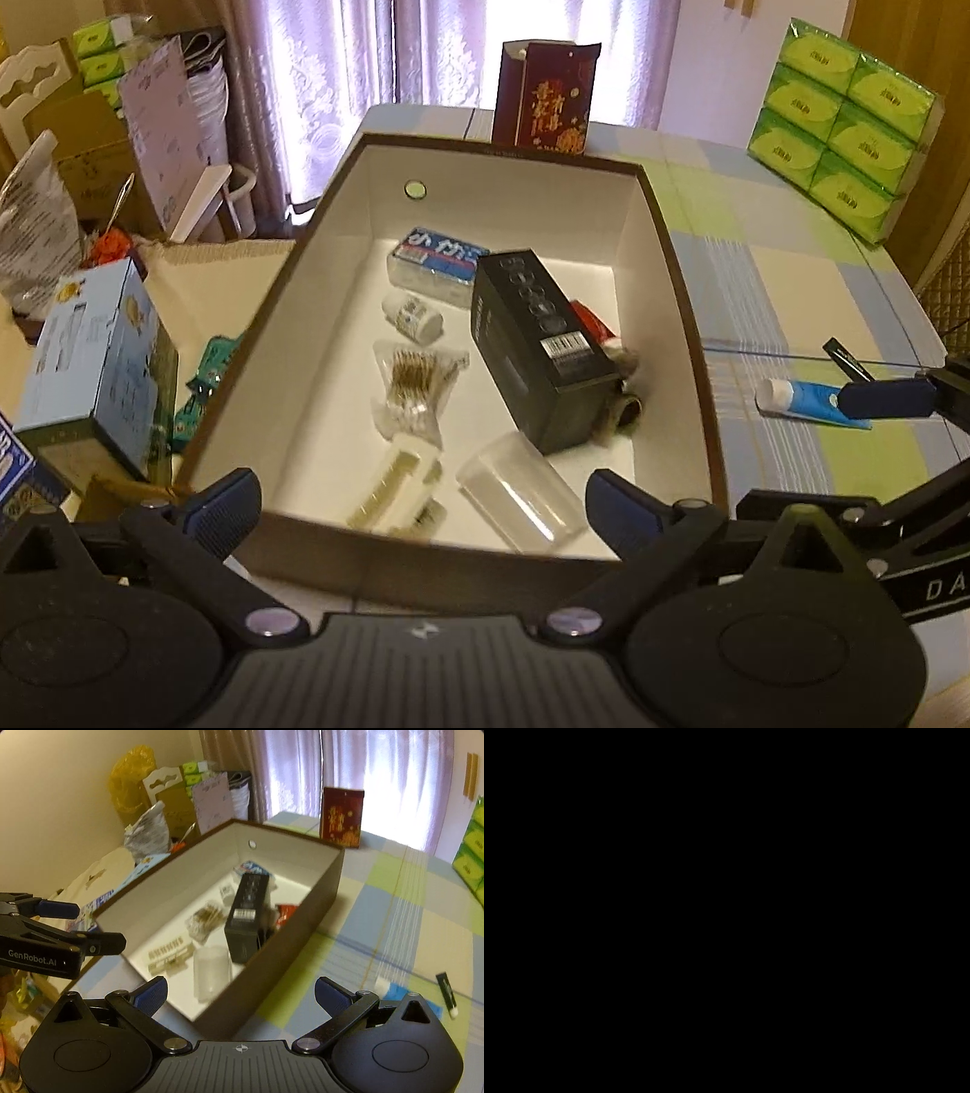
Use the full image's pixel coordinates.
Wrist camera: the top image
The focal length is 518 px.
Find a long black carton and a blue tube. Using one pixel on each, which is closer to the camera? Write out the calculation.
Long black carton: at (540, 350), depth: about 29.0 cm
Blue tube: at (809, 399), depth: about 33.3 cm
Comparison: 29.0 < 33.3
Closer to the camera: long black carton
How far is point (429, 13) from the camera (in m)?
1.220
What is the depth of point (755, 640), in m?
0.048
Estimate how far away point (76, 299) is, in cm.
54.3
